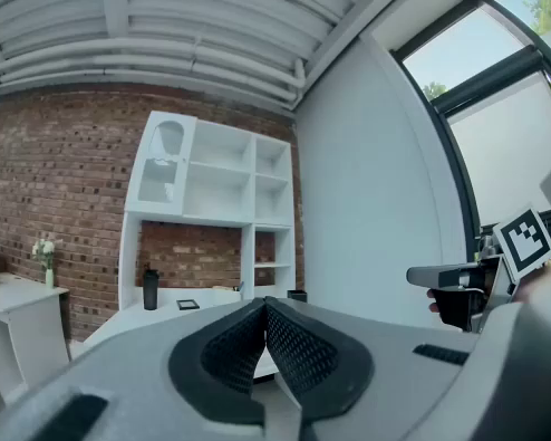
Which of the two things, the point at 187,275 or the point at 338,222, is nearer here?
the point at 187,275

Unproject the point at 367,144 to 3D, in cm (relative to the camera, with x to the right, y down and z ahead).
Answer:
(62.8, -50.3, 101.7)

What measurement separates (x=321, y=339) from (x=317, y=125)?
1721 mm

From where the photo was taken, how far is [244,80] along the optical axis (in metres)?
1.18

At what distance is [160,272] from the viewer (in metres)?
0.93

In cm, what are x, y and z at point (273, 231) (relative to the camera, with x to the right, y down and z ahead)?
(-1.2, 8.5, 127.2)

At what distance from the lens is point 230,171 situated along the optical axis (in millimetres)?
987

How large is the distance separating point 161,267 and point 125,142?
0.98 meters

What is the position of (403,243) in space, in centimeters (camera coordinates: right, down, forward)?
(69.7, 13.0, 81.4)

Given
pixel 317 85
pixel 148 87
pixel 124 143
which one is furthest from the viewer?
pixel 317 85

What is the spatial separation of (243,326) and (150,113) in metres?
1.68

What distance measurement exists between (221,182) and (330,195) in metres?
0.84

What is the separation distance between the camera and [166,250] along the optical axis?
0.97 meters

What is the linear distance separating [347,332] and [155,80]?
2.00 meters

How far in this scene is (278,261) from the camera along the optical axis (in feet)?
3.97

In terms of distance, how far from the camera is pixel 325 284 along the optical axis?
49.97 inches

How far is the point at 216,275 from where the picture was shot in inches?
43.64

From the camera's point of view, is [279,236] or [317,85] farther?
[317,85]

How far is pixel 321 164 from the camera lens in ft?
4.58

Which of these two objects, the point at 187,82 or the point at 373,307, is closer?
the point at 373,307

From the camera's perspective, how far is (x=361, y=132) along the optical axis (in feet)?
3.44

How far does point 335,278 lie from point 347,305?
0.685ft

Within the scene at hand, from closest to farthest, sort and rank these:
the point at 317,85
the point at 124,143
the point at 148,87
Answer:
the point at 124,143 < the point at 148,87 < the point at 317,85
